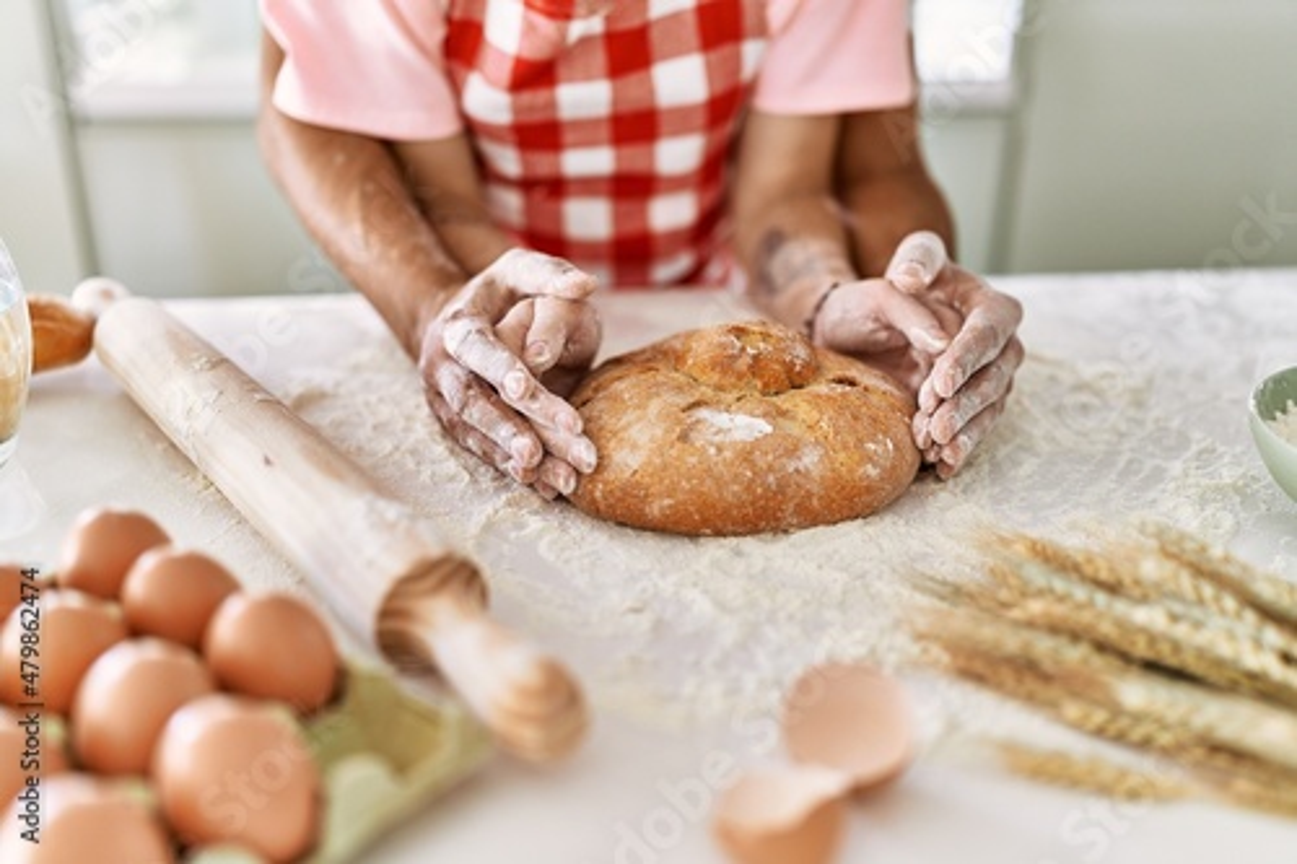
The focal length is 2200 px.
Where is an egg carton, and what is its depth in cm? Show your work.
Pixel: (377, 764)
Edges: (188, 862), (457, 704)
Apparent size = √((457 - 188)² + (862 - 704)²) = 312 px
Actual size ≈ 12.2 cm
Depth = focal length · actual size / apparent size = 2200 · 12.2 / 312 = 86.0 cm
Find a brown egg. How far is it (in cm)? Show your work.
Pixel: (133, 701)
Edges: (81, 764), (182, 647)
Apparent size = √((182 - 81)² + (764 - 647)²) = 155 px
Actual size ≈ 5.8 cm
Depth = focal length · actual size / apparent size = 2200 · 5.8 / 155 = 82.3 cm
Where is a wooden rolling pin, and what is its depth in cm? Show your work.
Pixel: (338, 530)
Edges: (105, 312), (577, 743)
Apparent size = √((577 - 105)² + (743 - 312)²) = 639 px
Actual size ≈ 28.0 cm
Depth = focal length · actual size / apparent size = 2200 · 28.0 / 639 = 96.4 cm
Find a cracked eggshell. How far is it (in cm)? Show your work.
Pixel: (849, 722)
Edges: (789, 694), (911, 756)
Apparent size = √((911 - 789)² + (756 - 694)²) = 137 px
Actual size ≈ 5.6 cm
Depth = focal length · actual size / apparent size = 2200 · 5.6 / 137 = 89.9 cm
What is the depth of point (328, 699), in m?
0.87
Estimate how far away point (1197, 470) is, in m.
1.16
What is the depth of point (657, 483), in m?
1.06
